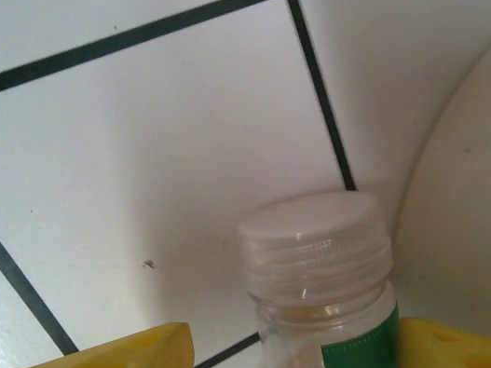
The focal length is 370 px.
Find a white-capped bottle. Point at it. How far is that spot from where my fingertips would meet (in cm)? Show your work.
Where the fingertips would meet: pixel (292, 339), depth ≈ 9.3 cm
White-capped bottle: pixel (315, 245), depth ≈ 9.4 cm
Forward = object depth − fingertip depth = 9.4 − 9.3 = 0.1 cm
Right of the fingertips ≈ 0.6 cm
Down from the fingertips ≈ -2.4 cm
Distance = √(forward² + right² + down²) = √(0.1² + 0.6² + (-2.4)²) = 2.5 cm
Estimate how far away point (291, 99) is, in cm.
11.2
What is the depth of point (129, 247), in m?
0.106
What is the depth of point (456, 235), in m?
0.108
